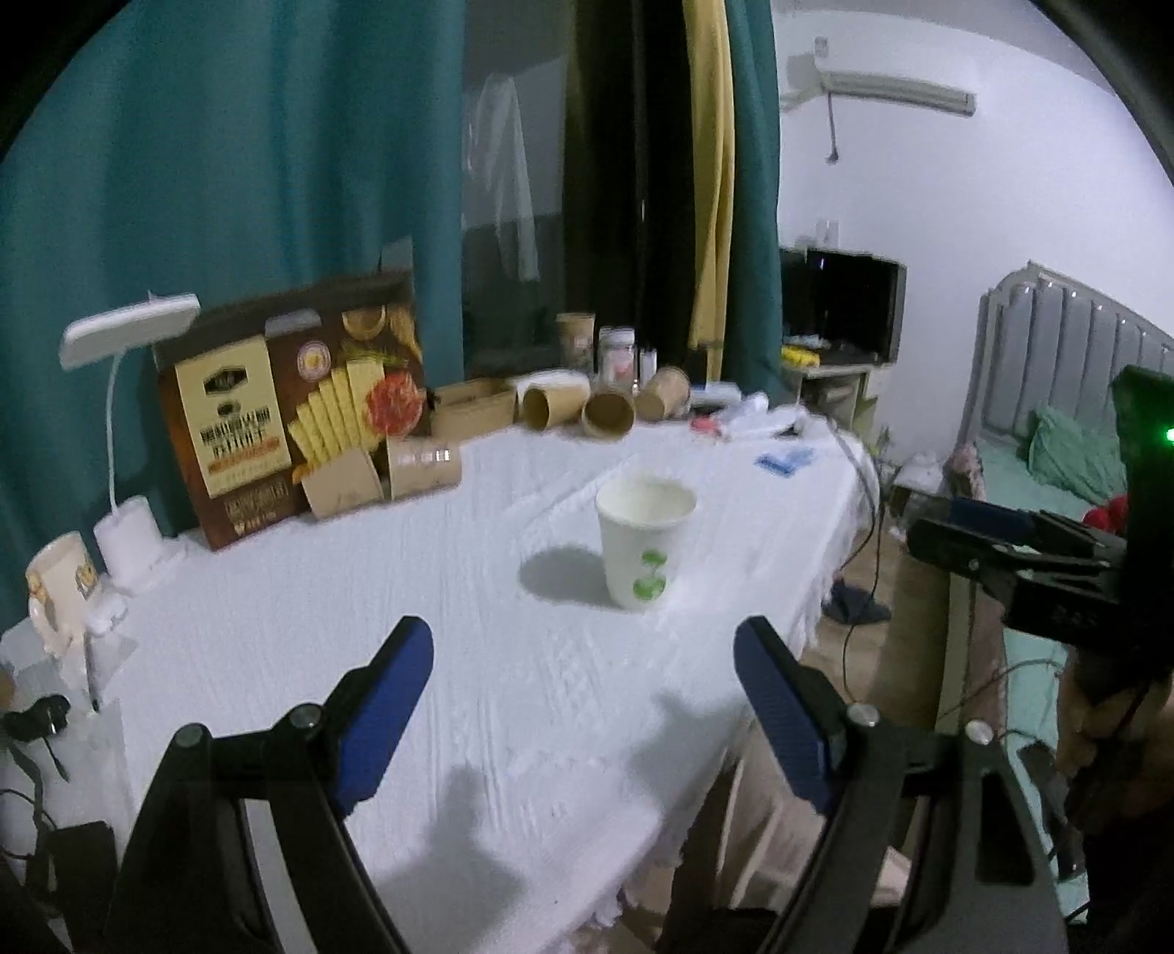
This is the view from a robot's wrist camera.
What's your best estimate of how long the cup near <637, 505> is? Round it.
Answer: 10 centimeters
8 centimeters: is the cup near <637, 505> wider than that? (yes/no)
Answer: no
